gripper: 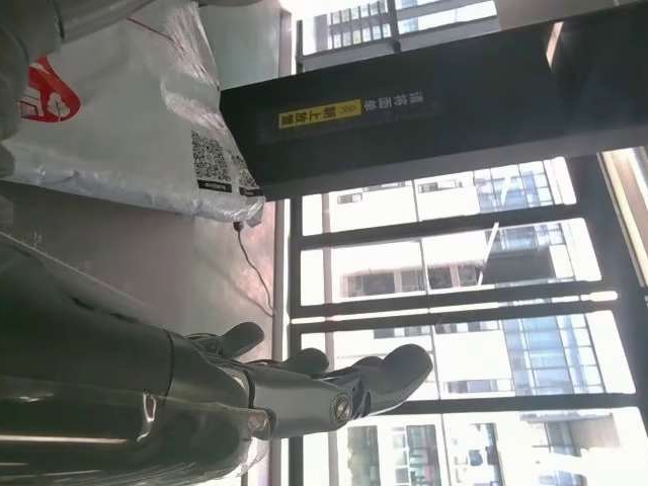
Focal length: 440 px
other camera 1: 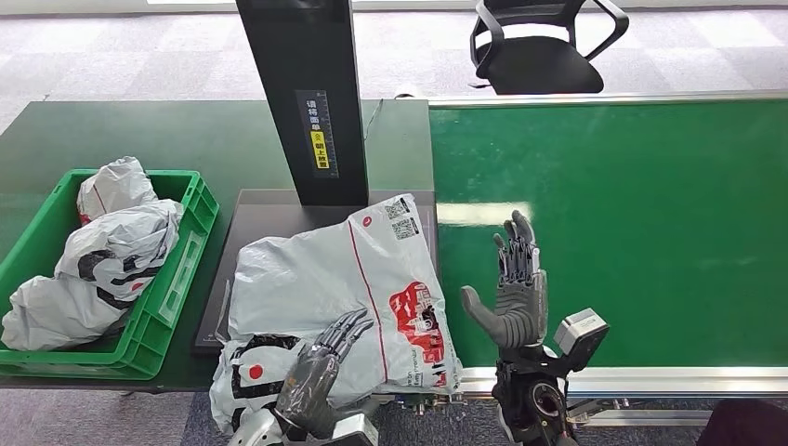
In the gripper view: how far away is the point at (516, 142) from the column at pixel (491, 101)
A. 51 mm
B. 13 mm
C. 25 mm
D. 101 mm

A.

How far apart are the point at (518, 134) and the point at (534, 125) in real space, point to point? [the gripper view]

16 mm

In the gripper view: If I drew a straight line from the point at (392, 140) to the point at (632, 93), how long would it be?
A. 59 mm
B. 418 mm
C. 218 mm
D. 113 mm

C.

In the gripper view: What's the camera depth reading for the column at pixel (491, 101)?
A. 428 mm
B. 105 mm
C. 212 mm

A.

